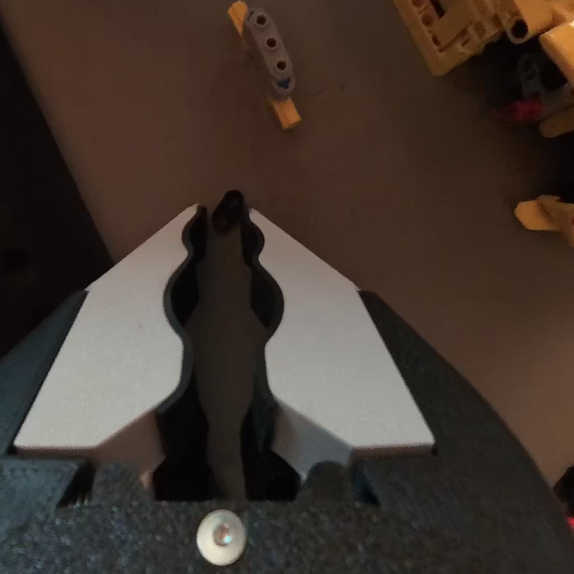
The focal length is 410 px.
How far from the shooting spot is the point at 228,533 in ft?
0.178

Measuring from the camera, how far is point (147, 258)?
0.332ft

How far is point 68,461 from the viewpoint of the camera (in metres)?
0.060

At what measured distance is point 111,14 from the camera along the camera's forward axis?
5.40 inches

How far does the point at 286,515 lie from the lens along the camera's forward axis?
5.5cm

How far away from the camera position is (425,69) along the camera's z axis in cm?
16.1

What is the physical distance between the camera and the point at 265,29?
13.0cm

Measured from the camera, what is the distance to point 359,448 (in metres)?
0.068

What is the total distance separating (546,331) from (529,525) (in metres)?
0.134

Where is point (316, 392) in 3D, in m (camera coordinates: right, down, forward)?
(0.004, 0.018, 0.075)

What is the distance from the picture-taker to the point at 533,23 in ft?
0.394

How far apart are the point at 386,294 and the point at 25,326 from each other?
0.419 ft

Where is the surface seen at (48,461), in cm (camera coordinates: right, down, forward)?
(-3.7, 2.6, 6.0)

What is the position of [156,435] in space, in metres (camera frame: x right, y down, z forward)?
(-0.023, 0.025, 0.068)
